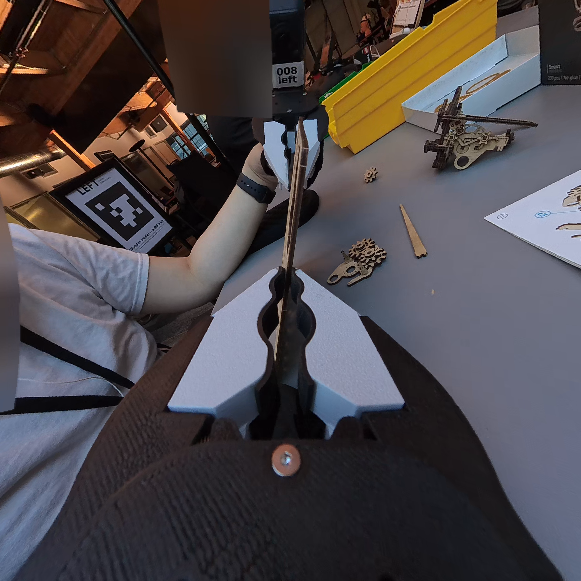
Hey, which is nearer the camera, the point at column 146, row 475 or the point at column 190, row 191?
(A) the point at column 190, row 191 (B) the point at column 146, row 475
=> B
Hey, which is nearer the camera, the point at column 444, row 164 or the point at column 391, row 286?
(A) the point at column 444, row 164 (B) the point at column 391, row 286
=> B
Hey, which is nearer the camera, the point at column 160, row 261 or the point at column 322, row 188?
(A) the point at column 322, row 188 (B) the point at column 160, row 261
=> B
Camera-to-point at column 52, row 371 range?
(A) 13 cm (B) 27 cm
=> B
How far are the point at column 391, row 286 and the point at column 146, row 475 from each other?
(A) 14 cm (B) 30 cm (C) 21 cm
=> C
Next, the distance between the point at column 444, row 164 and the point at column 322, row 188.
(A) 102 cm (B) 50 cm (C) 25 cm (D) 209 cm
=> C
